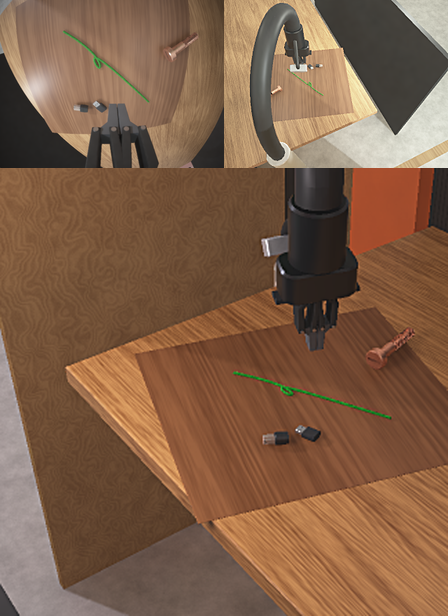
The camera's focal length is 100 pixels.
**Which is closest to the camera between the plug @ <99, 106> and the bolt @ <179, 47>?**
The bolt

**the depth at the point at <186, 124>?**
30 cm

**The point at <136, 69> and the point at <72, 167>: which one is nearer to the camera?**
The point at <136, 69>

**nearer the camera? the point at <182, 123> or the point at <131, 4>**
The point at <131, 4>

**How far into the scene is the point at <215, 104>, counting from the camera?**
29 cm

